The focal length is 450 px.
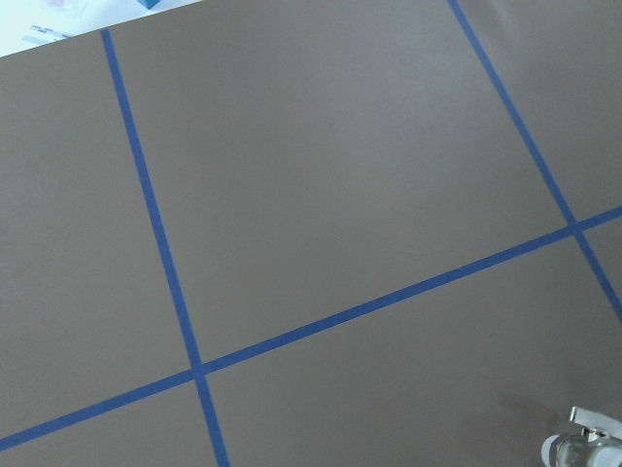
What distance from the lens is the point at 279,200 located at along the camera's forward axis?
1.512 feet

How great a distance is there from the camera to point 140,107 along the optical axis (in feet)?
1.580

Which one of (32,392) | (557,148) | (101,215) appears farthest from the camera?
(557,148)

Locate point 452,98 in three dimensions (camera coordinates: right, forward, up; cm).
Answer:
(15.7, 50.0, 15.1)

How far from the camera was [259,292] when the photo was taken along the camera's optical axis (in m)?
0.435

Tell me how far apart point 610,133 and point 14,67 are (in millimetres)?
658

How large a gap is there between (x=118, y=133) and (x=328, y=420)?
0.356m

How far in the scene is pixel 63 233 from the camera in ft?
1.451

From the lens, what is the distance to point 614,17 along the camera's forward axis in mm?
538

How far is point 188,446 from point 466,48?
0.508 m

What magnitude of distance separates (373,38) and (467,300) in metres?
0.309

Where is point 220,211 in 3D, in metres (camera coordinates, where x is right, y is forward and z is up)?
(-0.092, 0.455, 0.024)

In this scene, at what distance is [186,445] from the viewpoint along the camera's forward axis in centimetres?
39.7

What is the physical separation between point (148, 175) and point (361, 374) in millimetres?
289

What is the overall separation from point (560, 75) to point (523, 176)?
0.455 ft

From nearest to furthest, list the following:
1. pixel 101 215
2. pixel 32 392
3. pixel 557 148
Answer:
1. pixel 32 392
2. pixel 101 215
3. pixel 557 148

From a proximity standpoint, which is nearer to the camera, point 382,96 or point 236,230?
point 236,230

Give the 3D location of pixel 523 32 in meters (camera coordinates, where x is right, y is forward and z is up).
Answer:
(0.249, 0.527, 0.237)

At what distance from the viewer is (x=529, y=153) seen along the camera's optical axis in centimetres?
48.6

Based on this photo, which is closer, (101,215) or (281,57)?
(101,215)

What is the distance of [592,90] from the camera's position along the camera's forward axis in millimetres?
510

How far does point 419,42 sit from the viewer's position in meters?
0.518

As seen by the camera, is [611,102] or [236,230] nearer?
[236,230]
